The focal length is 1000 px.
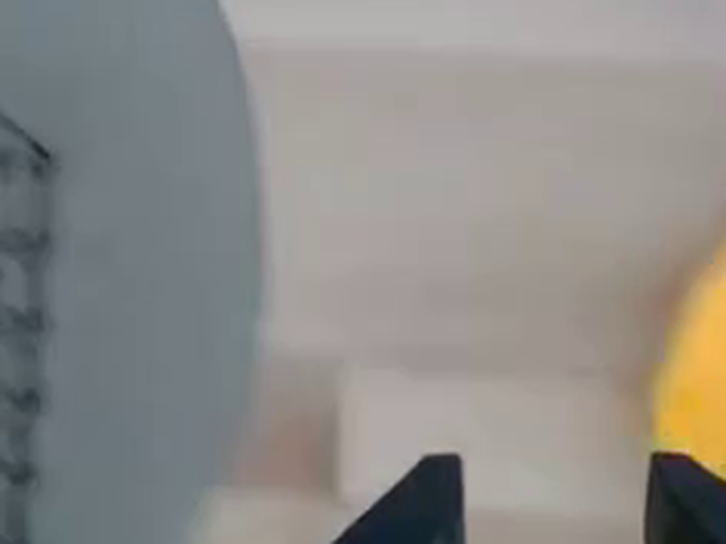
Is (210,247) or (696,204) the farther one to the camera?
(210,247)

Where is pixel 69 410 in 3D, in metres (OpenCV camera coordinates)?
(-0.092, 0.044, 0.325)

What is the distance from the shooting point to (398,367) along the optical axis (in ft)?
0.99

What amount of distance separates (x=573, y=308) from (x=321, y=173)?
86mm

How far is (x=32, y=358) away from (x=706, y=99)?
221 mm

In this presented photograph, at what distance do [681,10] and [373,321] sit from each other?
127 millimetres

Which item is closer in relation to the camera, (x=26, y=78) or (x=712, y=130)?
(x=712, y=130)

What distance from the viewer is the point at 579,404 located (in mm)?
291

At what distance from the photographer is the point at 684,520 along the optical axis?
0.286 feet

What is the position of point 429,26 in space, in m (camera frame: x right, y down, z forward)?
(0.020, -0.072, 0.296)

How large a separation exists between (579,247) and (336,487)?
0.348ft

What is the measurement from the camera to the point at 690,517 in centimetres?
8.5

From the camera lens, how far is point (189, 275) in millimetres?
316

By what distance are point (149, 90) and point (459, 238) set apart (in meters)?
0.11

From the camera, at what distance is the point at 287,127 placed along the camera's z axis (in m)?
0.31

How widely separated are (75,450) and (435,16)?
17.6cm

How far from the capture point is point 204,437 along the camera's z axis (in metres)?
0.32

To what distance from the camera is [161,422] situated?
32.1 centimetres

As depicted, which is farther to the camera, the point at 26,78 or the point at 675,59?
the point at 26,78

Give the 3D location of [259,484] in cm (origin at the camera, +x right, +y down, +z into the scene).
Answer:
(-3.2, 6.8, 31.9)

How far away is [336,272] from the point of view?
0.31 m
